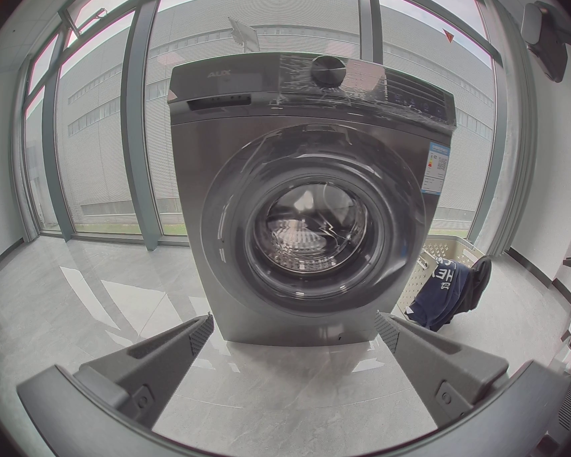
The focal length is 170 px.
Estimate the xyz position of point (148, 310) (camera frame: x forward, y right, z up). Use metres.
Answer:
(0.667, -0.670, -0.397)

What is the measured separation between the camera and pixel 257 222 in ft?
1.208

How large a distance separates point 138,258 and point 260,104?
1359 millimetres

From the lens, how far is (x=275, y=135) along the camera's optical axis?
27.9 cm

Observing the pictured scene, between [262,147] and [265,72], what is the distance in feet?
0.430

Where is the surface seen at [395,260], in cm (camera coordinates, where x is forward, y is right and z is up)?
(38.8, 27.7, -8.0)

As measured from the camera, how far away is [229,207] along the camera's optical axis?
12.71 inches

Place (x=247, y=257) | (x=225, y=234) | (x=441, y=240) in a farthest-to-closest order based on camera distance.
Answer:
(x=441, y=240)
(x=247, y=257)
(x=225, y=234)

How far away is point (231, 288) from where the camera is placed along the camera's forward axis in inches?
15.79

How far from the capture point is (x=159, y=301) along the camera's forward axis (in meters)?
0.730

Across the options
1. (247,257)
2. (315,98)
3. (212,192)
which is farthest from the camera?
(247,257)

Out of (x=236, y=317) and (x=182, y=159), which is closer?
(x=182, y=159)

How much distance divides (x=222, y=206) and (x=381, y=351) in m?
0.753

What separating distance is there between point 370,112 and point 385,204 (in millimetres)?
188

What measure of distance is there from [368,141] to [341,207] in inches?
5.67

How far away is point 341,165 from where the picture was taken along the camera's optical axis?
0.997ft

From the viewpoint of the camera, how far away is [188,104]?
0.823 feet

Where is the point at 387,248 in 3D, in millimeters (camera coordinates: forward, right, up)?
(378, 244, -49)

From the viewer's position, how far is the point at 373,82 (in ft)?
0.736

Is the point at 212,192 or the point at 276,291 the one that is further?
the point at 276,291

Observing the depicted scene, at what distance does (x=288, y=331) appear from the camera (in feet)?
1.715

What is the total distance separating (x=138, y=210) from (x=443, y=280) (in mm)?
1701

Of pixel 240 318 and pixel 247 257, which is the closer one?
pixel 247 257
